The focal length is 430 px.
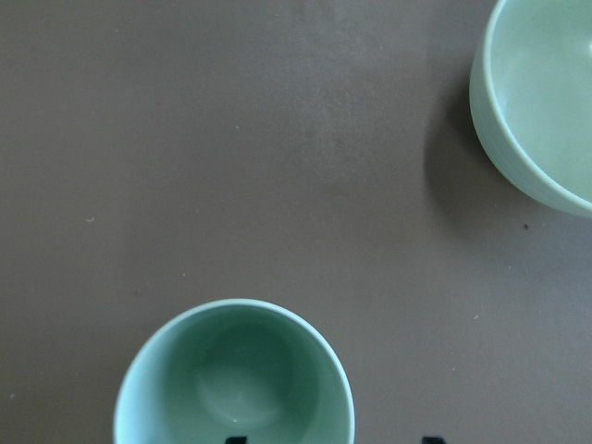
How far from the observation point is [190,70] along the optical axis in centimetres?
23.8

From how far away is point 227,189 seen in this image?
230 millimetres

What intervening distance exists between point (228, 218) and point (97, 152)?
0.256 feet

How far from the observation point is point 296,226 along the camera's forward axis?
22.9cm

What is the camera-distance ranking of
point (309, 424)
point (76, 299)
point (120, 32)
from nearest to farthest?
point (309, 424) < point (76, 299) < point (120, 32)

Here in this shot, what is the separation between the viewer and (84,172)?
0.741ft

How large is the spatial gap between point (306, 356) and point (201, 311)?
0.062 meters

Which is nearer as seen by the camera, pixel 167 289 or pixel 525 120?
pixel 167 289

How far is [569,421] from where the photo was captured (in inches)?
8.79

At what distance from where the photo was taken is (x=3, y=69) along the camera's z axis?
0.758ft

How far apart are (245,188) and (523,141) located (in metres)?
0.157

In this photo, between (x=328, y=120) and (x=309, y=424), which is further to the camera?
(x=328, y=120)

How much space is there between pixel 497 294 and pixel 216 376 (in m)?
0.154

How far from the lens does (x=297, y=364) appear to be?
207 millimetres

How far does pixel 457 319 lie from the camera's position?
0.746 feet

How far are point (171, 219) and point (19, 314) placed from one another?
88 mm

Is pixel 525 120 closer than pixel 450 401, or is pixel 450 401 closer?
pixel 450 401

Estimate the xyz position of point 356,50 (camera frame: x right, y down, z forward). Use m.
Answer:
(0.034, -0.098, 0.246)

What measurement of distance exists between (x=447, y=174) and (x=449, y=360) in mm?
100

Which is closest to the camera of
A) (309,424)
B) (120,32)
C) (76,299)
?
(309,424)

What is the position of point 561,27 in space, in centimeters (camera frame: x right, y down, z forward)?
(14.6, -10.7, 23.5)

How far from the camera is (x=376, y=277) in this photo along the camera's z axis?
0.748 feet

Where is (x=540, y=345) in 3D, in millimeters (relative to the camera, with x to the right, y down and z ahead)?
(130, 67, 228)
